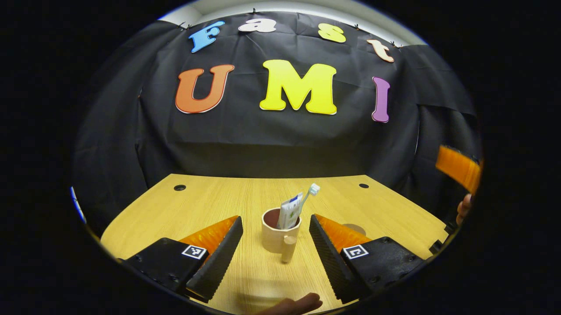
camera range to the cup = 20.0 cm
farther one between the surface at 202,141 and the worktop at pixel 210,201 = The surface at 202,141
